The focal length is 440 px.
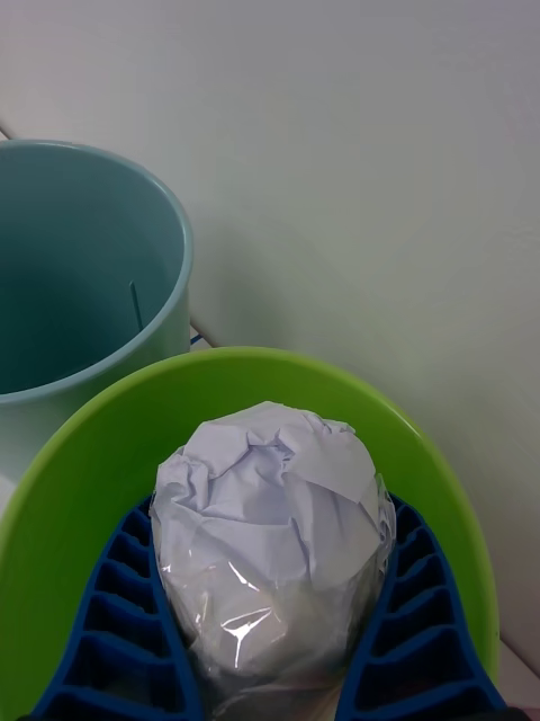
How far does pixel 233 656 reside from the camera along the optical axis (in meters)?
0.083

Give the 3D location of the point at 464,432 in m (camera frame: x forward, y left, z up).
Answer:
(0.260, -0.117, -0.040)

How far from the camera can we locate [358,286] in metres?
0.264

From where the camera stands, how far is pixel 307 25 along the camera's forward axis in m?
0.199

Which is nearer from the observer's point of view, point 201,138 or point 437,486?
point 437,486

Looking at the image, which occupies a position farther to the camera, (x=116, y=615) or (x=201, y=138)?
(x=201, y=138)

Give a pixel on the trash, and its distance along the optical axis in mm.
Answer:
[270,542], 90 mm

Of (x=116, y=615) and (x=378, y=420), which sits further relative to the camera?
(x=378, y=420)

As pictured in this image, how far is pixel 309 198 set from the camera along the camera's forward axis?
25.5 cm

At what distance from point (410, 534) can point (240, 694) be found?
53 mm

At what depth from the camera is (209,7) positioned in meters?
0.235

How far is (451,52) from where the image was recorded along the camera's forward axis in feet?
0.531

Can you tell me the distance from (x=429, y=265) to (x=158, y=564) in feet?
0.607

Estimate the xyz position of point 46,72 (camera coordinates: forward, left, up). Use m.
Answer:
(0.423, 0.212, 0.282)

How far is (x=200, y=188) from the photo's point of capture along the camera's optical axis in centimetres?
33.3

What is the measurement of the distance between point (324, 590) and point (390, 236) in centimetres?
18.6

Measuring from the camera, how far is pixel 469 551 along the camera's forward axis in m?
0.158

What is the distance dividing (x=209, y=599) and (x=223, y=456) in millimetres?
31
